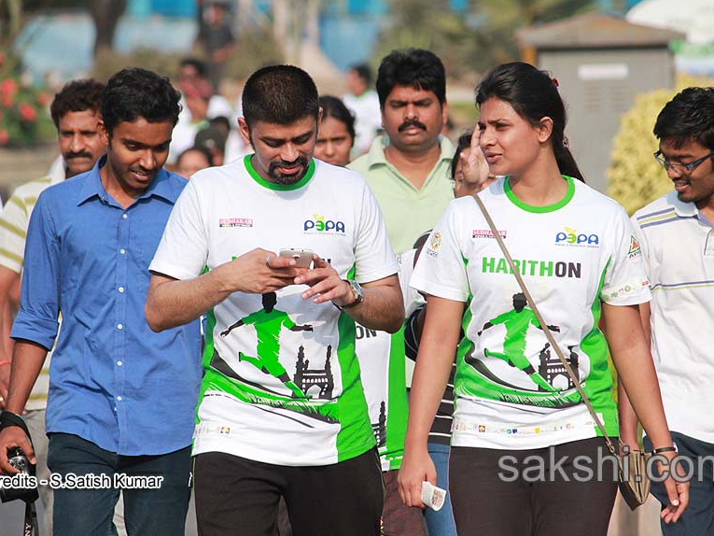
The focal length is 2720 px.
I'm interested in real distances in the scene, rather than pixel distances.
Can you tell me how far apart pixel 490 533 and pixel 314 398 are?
691mm

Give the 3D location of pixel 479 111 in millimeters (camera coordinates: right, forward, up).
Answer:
(402, 8938, 514)

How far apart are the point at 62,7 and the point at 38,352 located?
180 ft

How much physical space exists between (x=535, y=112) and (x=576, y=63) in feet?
60.0

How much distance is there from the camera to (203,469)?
8475 mm

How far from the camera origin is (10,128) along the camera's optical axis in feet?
134

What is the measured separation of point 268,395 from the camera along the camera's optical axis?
27.6ft

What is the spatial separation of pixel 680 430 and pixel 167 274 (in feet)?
8.93

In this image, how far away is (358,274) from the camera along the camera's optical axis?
876 cm

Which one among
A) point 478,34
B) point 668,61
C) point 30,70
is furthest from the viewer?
point 478,34

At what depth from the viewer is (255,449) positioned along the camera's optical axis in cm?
837

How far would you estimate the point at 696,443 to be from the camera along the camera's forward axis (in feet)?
33.8

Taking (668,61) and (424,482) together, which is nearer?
(424,482)

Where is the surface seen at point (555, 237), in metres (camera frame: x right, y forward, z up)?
(0.62, 8.47, 0.09)

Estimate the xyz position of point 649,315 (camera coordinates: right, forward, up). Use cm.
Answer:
(103, 956, -17)

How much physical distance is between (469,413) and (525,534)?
420 millimetres

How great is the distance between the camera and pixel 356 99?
104 ft

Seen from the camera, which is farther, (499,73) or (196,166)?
(196,166)

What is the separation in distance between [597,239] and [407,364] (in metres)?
3.01

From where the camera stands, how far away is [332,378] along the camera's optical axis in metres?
8.52

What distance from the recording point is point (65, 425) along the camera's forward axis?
9.46m

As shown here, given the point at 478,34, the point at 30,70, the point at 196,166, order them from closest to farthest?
the point at 196,166 → the point at 30,70 → the point at 478,34

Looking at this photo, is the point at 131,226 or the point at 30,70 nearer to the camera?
the point at 131,226
